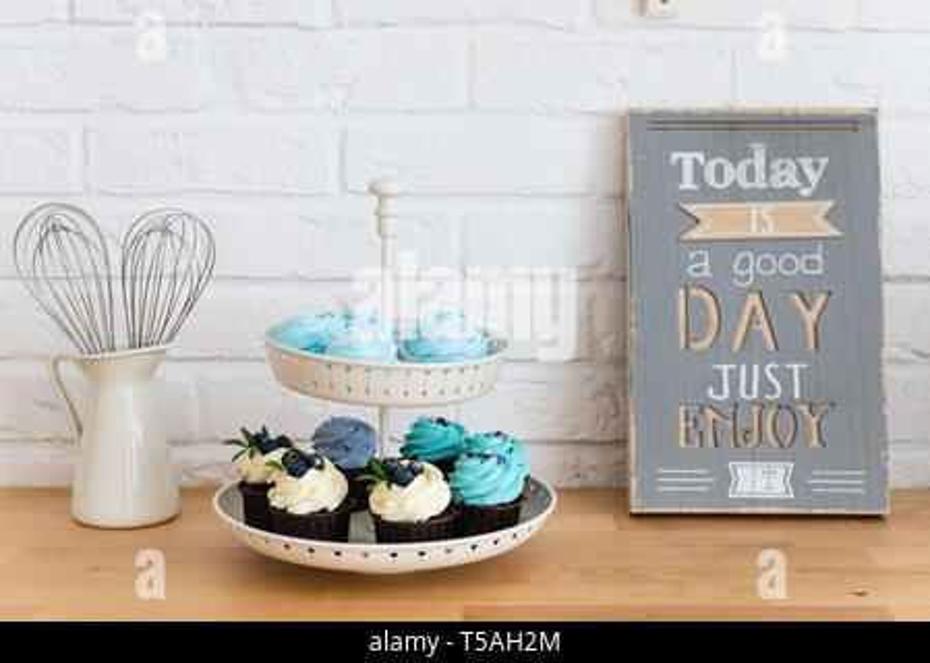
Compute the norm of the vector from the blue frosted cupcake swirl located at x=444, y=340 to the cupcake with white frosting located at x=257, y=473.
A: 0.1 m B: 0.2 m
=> B
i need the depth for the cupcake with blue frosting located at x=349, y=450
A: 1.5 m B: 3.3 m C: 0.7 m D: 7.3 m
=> A
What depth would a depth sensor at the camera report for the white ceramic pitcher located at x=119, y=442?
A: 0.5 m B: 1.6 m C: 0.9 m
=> B
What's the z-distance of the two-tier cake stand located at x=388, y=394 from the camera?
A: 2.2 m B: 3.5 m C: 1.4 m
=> C
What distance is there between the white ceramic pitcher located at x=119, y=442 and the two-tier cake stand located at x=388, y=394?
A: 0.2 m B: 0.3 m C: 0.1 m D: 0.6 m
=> B
